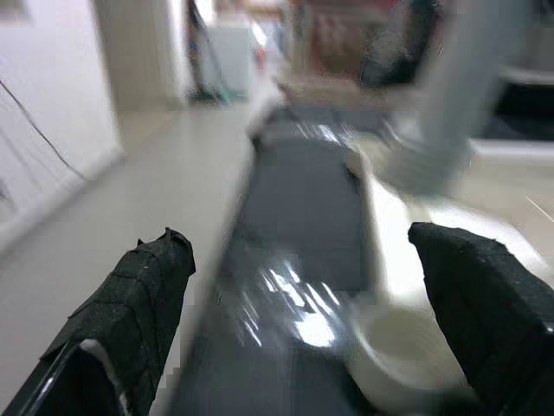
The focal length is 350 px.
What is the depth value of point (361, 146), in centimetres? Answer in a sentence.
The z-distance from the camera to point (361, 146) is 47.7 cm.
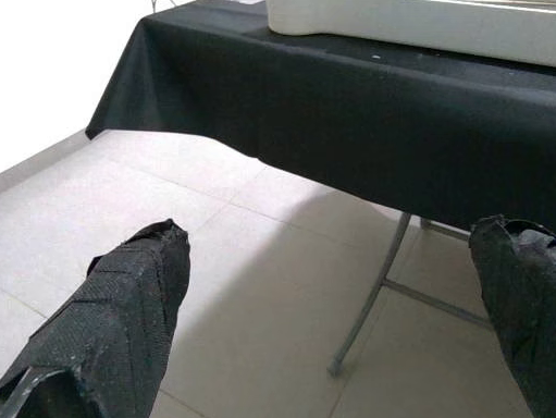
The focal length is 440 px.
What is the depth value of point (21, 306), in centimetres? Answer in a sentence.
The z-distance from the camera to point (21, 306) is 108.1 cm.
